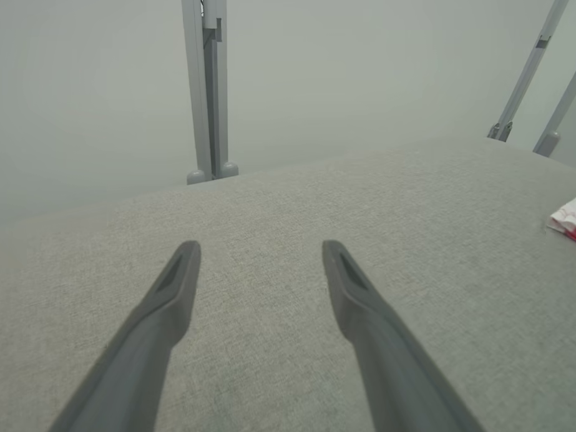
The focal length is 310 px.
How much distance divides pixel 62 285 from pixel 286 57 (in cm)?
55.0

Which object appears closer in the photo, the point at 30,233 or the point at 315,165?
the point at 30,233

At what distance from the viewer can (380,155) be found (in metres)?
0.445

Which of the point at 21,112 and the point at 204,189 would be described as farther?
the point at 21,112

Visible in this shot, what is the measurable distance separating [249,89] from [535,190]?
1.555 feet

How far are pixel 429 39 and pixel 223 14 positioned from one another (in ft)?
1.632

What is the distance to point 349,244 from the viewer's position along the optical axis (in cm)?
24.8

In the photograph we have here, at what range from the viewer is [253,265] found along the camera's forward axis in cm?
22.1

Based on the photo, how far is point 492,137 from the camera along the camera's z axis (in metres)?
1.080

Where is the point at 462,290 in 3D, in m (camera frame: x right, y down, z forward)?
(0.121, 0.052, 0.218)

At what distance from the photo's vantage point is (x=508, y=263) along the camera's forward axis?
24.9 cm

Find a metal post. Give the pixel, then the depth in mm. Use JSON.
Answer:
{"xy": [207, 82], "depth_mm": 548}

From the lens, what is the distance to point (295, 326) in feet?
0.592

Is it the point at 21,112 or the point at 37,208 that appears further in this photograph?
the point at 37,208

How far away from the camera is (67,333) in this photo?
0.163 meters

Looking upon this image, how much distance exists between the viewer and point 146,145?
0.539 meters

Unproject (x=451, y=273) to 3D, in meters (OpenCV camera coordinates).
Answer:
(0.120, 0.043, 0.231)

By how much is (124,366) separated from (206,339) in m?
0.118
